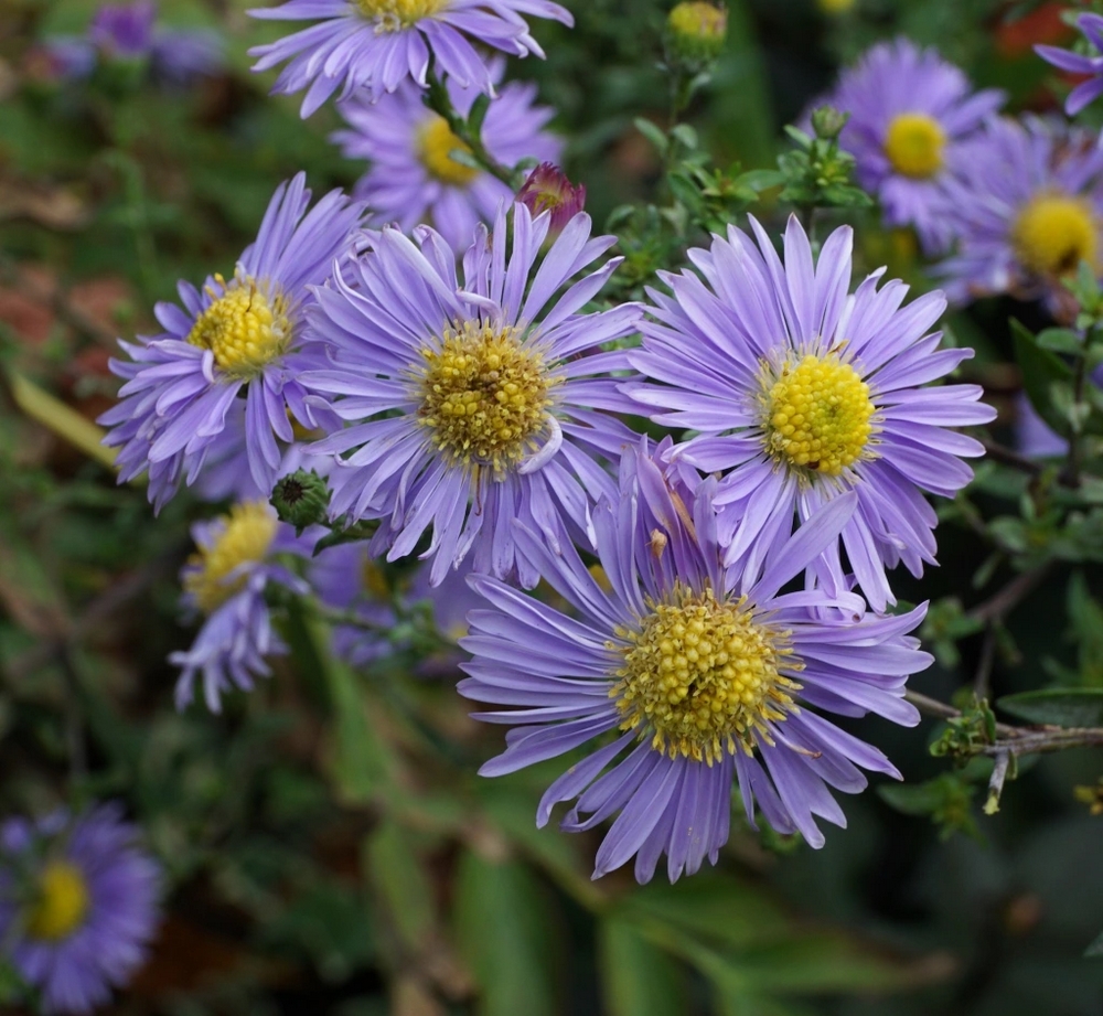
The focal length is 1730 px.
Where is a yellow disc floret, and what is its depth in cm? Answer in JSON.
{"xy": [704, 677], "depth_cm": 13.9}
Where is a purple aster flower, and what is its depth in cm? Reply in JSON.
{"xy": [687, 676], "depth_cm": 13.9}
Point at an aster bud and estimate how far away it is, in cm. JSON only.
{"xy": [552, 194], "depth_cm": 14.3}
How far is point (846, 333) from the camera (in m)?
0.142
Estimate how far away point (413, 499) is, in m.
0.141
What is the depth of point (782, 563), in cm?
13.4
